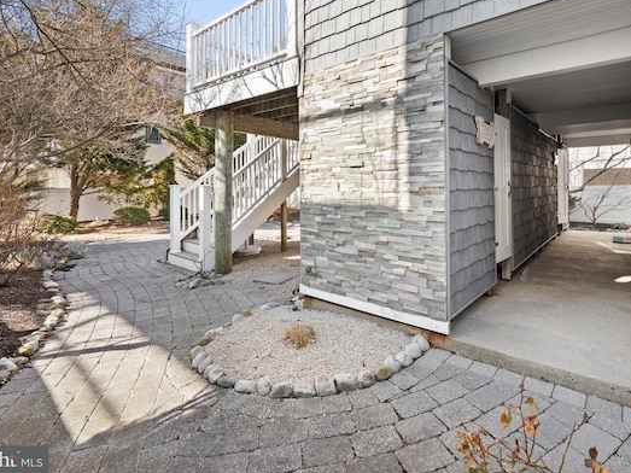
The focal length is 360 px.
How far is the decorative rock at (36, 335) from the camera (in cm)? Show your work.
Edge pixels: (22, 344), (51, 327)
Actual size ≈ 31.3 cm
Size in pixels = √((51 − 22)² + (344 − 327)²) = 34 px
Distance = focal length × actual size / size in pixels = 360 × 31.3 / 34 = 331.4 cm
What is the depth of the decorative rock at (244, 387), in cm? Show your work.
Edge pixels: (234, 386), (256, 387)
Actual size ≈ 14.9 cm
Size in pixels = √((256 − 234)² + (387 − 386)²) = 22 px
Distance = focal length × actual size / size in pixels = 360 × 14.9 / 22 = 243.8 cm
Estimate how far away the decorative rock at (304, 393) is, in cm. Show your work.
Edge pixels: (293, 392), (315, 392)
Actual size ≈ 14.8 cm
Size in pixels = 315 − 293 = 22 px
Distance = focal length × actual size / size in pixels = 360 × 14.8 / 22 = 242.2 cm
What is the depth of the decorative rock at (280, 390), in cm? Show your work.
Edge pixels: (269, 393), (293, 393)
Actual size ≈ 16.1 cm
Size in pixels = 293 − 269 = 24 px
Distance = focal length × actual size / size in pixels = 360 × 16.1 / 24 = 241.5 cm
